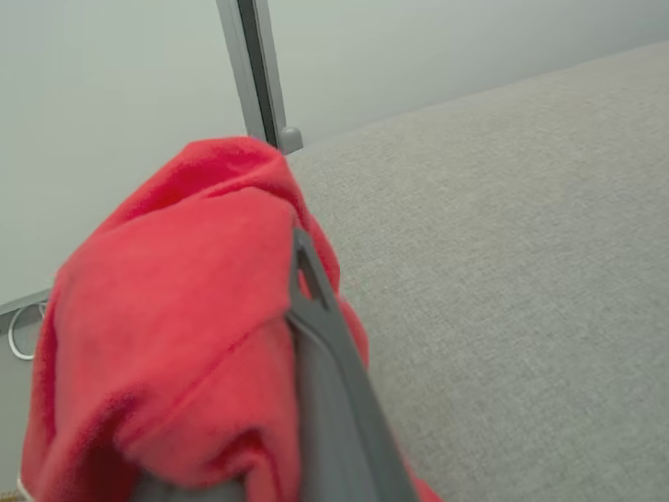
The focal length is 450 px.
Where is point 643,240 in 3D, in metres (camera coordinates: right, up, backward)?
(0.198, 0.007, -0.309)

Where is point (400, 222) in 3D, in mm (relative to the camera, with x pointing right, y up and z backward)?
(50, 23, -361)

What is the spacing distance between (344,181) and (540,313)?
0.21 m

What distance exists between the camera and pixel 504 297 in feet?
0.96

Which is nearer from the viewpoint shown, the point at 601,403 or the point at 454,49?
the point at 601,403

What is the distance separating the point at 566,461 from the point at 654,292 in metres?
0.12

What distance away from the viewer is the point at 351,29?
2.388 feet

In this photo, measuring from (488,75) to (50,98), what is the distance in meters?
0.79

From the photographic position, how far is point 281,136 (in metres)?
0.79

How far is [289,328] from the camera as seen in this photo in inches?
2.89

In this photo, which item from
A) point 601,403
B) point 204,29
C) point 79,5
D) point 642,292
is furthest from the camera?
point 204,29

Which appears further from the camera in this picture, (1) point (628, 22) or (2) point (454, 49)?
(1) point (628, 22)

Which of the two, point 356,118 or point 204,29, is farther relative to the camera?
point 356,118

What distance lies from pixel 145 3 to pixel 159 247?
2.159 feet

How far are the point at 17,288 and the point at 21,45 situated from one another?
429mm

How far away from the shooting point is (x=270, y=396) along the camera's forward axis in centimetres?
6.3

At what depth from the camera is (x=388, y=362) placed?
0.28 metres

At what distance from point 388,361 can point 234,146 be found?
20.3 centimetres

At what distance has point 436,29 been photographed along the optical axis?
2.591 ft

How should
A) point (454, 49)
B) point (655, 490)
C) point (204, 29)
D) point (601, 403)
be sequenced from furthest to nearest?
point (454, 49) > point (204, 29) > point (601, 403) > point (655, 490)

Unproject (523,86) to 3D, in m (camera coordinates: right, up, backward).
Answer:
(0.222, 0.195, -0.544)

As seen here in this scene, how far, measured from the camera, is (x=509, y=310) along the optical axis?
28.4cm

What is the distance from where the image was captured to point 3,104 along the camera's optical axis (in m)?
0.57
